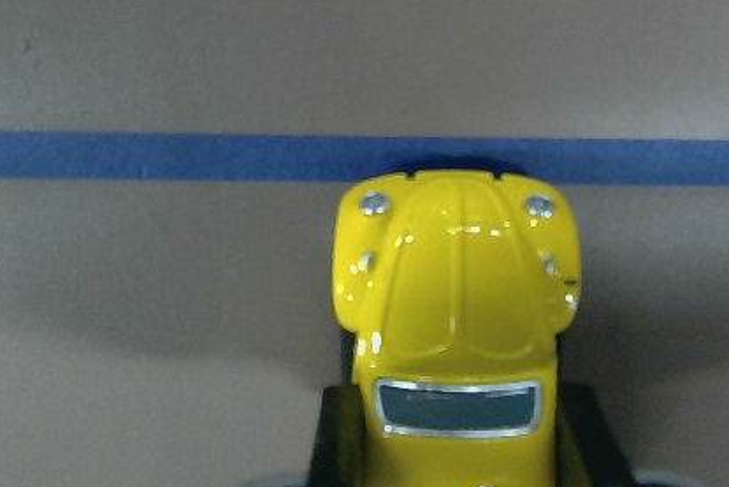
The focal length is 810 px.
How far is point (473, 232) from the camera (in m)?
0.151
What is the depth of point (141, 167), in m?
0.177
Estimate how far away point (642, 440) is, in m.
0.187
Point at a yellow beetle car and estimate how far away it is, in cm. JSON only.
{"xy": [457, 262], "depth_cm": 14.9}
